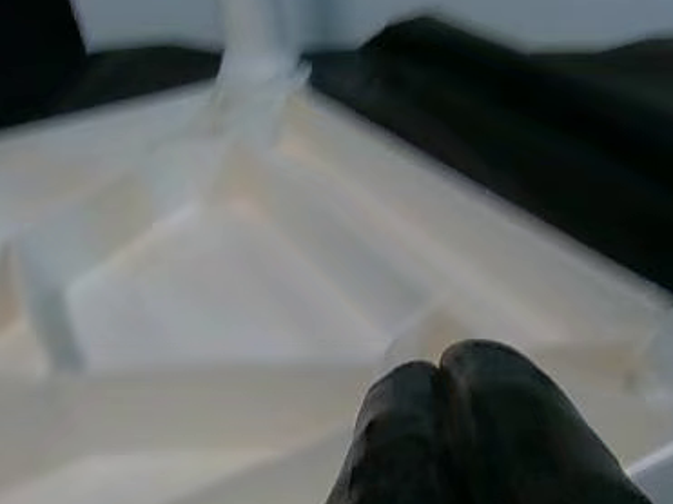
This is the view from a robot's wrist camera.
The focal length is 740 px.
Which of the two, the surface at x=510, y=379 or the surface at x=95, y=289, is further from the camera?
The surface at x=95, y=289

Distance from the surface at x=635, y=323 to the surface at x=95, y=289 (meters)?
0.205 m

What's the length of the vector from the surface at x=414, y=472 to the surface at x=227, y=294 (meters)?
0.233 m

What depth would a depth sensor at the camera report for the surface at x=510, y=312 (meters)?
0.246 m

